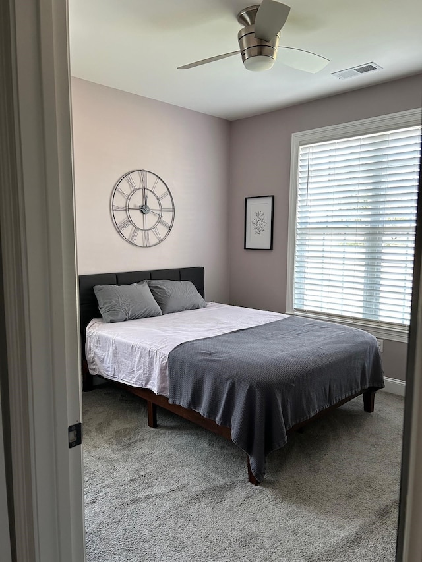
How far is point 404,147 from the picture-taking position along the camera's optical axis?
12.4ft

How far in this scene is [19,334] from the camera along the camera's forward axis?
37.5 inches

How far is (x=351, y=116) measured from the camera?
4078 millimetres

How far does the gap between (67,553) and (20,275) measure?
0.70 meters

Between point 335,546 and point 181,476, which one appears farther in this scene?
point 181,476

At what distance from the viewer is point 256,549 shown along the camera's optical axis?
6.46ft

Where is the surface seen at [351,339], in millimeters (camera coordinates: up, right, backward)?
(-455, 1091, -3248)

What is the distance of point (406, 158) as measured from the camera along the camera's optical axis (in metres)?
3.77

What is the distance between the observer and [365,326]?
4129 mm

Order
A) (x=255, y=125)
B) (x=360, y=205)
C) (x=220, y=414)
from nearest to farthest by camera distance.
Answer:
(x=220, y=414) < (x=360, y=205) < (x=255, y=125)

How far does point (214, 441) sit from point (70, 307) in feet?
7.42

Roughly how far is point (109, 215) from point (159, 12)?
1.97 metres

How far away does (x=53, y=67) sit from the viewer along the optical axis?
0.94 metres

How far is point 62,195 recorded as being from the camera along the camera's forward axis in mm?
980

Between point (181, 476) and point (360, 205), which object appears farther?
point (360, 205)

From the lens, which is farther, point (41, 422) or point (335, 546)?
point (335, 546)

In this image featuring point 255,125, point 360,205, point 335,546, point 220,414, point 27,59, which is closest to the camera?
point 27,59

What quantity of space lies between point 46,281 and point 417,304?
0.79 meters

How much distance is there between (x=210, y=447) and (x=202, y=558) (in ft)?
3.28

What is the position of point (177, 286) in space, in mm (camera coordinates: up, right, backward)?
(-63, -358, -4426)

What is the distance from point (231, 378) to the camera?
2.51 meters

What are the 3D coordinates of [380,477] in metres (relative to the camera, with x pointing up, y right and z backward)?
(-1.20, 1.03, -2.55)

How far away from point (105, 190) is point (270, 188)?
1.88 m
